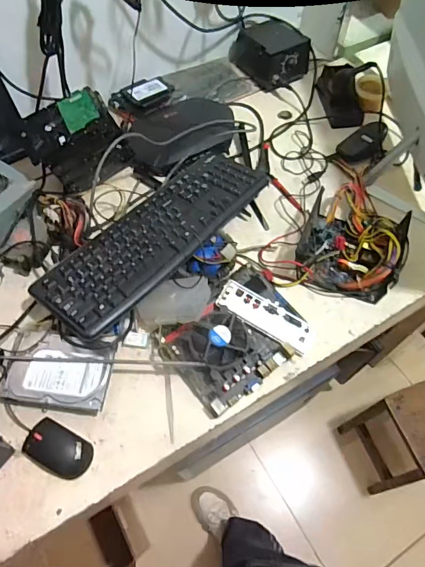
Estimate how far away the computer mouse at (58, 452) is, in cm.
58.2
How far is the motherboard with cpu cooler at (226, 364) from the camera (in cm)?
63.7
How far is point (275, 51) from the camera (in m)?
0.88
